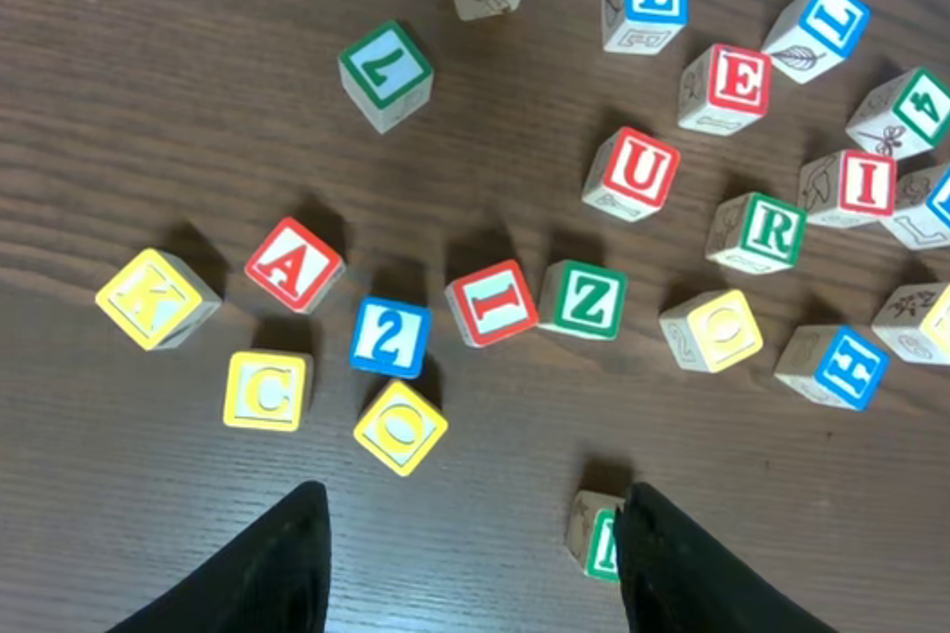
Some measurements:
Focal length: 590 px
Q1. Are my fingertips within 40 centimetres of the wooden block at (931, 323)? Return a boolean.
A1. true

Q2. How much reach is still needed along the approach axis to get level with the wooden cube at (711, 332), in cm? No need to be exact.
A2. Roughly 16 centimetres ahead of the tips.

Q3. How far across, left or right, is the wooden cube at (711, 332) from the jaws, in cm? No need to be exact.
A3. Best guess: 11 centimetres to the right.

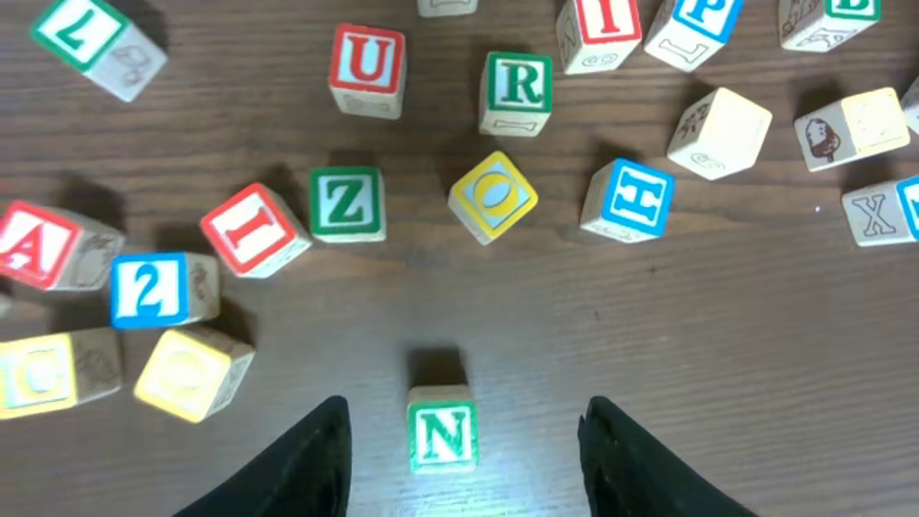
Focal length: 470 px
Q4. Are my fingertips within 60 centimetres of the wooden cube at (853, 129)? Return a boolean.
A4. true

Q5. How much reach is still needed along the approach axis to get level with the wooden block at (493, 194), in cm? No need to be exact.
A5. Roughly 13 centimetres ahead of the tips.

